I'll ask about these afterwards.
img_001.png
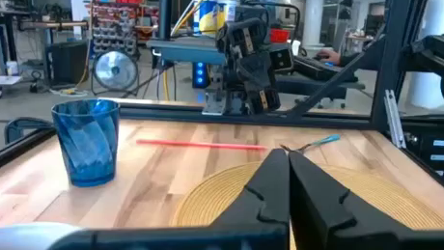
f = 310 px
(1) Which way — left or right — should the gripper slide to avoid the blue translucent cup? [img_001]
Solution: right
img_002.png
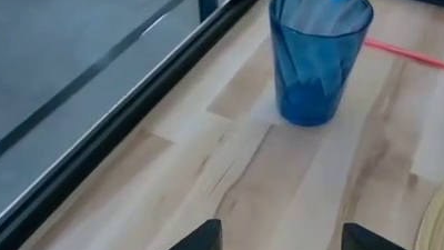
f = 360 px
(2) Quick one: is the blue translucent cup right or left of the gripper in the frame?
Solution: right
